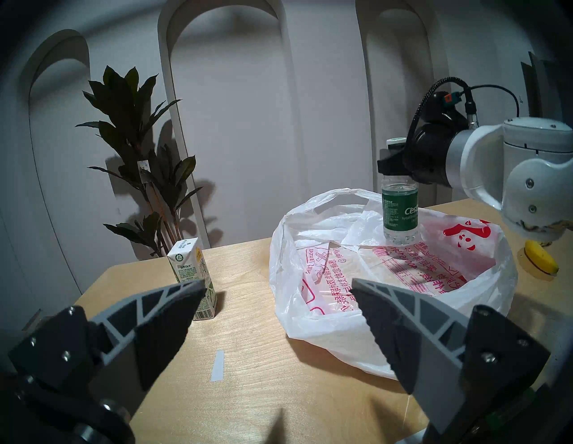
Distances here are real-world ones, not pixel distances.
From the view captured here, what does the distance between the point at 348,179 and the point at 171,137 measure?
1.209 metres

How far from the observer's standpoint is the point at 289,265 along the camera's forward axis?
31.2 cm

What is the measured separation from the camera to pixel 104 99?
0.871 meters

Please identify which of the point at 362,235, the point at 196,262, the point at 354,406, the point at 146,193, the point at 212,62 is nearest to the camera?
the point at 354,406

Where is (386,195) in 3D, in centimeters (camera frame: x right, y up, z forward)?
(15.3, 3.7, 31.2)

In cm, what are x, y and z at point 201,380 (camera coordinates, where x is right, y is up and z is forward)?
(-9.6, -18.9, 23.2)

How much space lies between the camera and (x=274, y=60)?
140.3 cm

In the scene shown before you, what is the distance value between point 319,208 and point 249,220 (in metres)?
1.292

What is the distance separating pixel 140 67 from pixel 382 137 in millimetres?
1787

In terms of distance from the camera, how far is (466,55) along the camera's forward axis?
4.591 feet

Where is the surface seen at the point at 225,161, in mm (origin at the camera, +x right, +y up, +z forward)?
(-414, 432, 1563)

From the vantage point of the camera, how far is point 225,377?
234 millimetres

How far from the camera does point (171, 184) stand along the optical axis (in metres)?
1.265

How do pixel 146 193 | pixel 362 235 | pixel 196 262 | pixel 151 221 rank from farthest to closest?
pixel 146 193 → pixel 151 221 → pixel 362 235 → pixel 196 262

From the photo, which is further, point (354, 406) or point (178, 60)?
point (178, 60)

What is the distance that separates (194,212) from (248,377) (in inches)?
54.16

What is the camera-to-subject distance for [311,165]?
148.3 centimetres

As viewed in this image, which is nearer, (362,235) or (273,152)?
(362,235)

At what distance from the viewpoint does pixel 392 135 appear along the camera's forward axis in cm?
170.5

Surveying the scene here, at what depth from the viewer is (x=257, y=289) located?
38.5cm

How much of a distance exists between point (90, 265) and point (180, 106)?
1469mm

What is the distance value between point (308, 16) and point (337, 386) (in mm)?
1774

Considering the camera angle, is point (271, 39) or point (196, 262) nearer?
point (196, 262)
